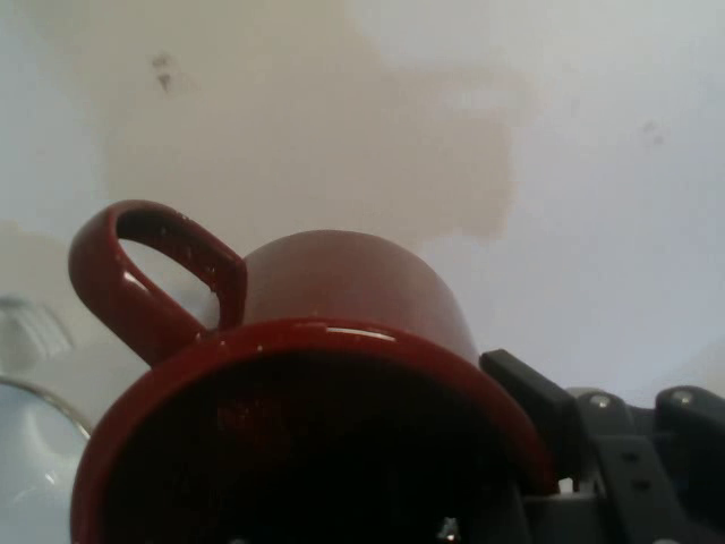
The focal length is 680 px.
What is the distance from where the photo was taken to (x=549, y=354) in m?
0.282

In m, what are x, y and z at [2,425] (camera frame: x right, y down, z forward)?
(-0.140, 0.060, 0.269)

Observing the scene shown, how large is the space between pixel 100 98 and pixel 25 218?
6.2 cm

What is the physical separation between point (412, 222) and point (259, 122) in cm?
7.6

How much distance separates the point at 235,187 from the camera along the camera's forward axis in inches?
11.34

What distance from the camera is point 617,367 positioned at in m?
0.280

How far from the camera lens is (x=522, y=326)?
0.282m

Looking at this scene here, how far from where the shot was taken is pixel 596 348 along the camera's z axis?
280 millimetres

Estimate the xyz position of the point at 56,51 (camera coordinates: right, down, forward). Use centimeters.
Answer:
(-12.9, -9.2, 29.1)

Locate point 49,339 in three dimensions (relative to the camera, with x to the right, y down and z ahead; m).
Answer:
(-0.135, 0.029, 0.298)

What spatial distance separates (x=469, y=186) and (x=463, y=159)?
11mm

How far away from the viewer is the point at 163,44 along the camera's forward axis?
0.938 ft

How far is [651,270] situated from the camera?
0.904 feet

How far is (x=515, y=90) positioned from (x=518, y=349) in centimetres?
10.5

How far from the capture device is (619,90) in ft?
0.887

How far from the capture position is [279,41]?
0.281 metres

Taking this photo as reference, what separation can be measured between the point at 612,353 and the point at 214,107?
0.192m

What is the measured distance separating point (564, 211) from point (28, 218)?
226mm
